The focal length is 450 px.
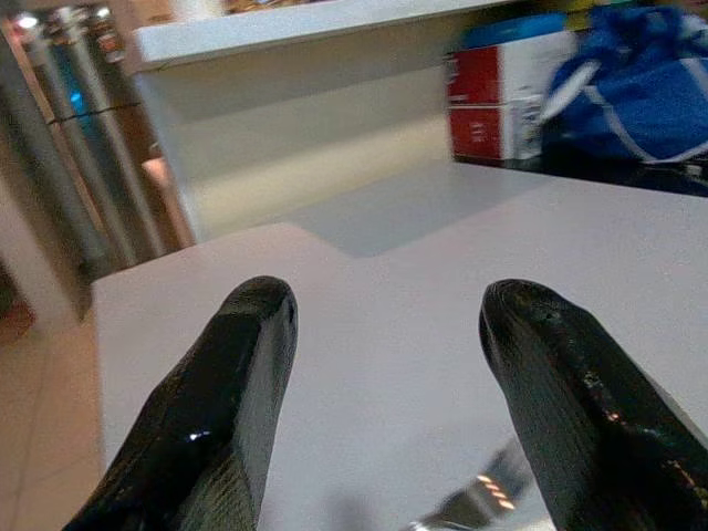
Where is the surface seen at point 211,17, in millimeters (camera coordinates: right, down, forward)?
(-169, -288, 528)

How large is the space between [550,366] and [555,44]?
91.2 cm

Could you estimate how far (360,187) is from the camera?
33.75 inches

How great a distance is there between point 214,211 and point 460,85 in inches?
20.66

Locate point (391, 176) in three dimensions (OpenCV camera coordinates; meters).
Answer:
(0.072, -0.165, 0.882)

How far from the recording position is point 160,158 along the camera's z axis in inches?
27.38

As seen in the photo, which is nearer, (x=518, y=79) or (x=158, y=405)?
(x=158, y=405)

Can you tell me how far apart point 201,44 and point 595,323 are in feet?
1.875

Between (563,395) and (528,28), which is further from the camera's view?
(528,28)

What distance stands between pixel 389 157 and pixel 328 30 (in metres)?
0.320

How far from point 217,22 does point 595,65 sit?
588mm

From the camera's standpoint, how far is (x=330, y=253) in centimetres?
58.0

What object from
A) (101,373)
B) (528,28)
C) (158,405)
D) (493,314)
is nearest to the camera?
(158,405)

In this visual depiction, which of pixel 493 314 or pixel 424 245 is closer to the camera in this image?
pixel 493 314

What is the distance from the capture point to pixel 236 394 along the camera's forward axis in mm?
62

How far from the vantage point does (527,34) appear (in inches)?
31.18

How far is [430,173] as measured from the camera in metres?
0.832

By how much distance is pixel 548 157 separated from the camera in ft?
2.651

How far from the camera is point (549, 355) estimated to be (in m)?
0.071

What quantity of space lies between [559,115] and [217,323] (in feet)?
2.707

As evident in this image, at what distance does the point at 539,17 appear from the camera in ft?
2.615

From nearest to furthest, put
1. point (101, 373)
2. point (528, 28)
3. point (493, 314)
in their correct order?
point (493, 314) → point (101, 373) → point (528, 28)

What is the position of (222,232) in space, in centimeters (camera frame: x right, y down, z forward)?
(-22.5, -4.8, 76.8)
